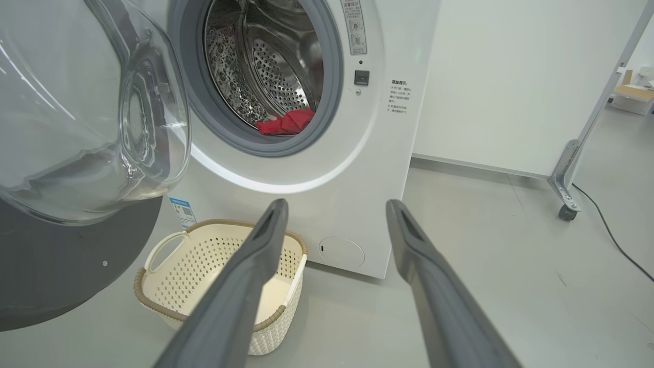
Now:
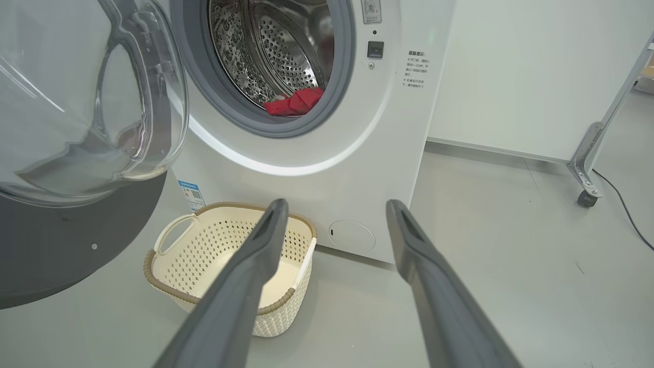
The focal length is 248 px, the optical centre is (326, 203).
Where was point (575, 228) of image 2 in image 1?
[557, 241]
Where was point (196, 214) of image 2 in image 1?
[187, 232]
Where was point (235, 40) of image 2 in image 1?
[228, 61]
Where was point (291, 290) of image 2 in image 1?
[282, 307]
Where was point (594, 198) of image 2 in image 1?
[574, 212]
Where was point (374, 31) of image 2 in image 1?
[360, 61]
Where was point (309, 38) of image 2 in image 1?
[300, 60]
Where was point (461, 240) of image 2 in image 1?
[448, 254]
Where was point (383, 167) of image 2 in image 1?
[371, 186]
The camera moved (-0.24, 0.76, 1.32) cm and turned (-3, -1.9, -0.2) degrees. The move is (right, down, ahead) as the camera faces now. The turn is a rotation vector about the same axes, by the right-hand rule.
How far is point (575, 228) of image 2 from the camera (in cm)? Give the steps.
Match in image 1: (557, 241)
Lens distortion: too large to triangulate
Depth by eye ≈ 67.7 cm
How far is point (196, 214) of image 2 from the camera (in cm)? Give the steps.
Match in image 1: (187, 232)
Lens distortion: small
Without the rotation = (187, 232) rotated by (3, 1.9, 0.2) degrees = (198, 218)
Disparity in y = 218 - 214 = 4 px, too small to triangulate
Depth by eye ≈ 52.3 cm
